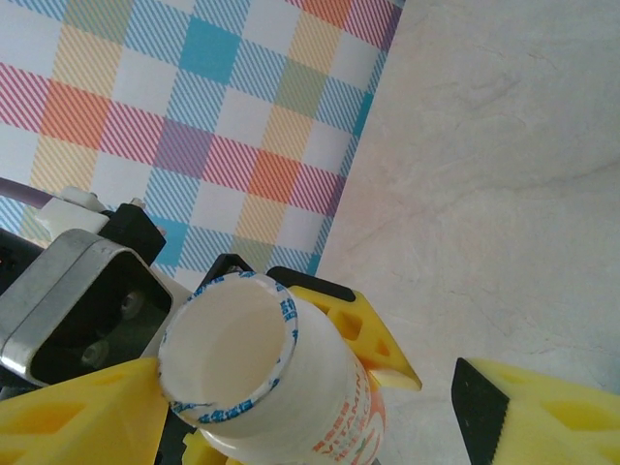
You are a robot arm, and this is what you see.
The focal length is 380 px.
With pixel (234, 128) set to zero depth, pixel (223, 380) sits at -622mm.
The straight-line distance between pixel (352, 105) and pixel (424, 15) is 209mm.
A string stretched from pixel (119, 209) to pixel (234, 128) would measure 602mm.
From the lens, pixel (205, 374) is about 81mm away.
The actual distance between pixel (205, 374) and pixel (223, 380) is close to 5mm.
